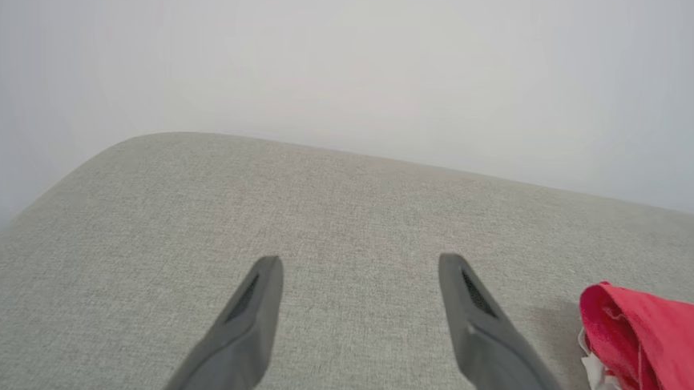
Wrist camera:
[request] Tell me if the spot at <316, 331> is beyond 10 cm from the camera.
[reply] Yes.
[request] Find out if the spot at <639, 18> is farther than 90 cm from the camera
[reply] No.
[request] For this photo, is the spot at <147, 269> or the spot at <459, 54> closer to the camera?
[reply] The spot at <147, 269>.
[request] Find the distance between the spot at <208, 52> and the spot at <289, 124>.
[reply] Approximately 14.9 cm.
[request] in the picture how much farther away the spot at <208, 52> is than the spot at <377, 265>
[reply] Approximately 26.5 cm.
